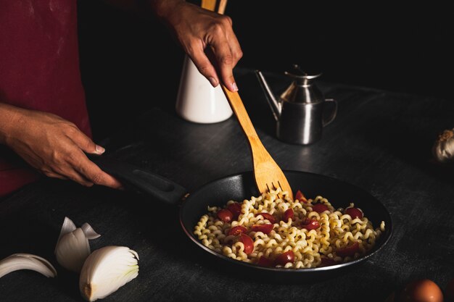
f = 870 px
How far is the wooden utensil at top edge near (x=257, y=149) from me, looking through this camera?
Approx. 115.4 cm
Out of the pan handle near (x=141, y=179) and the white ceramic pitcher near (x=200, y=97), which is closer in?
The pan handle
Quick one: the point at (x=296, y=103) nearer the lens than the pasta in pan near (x=288, y=232)?
Nope
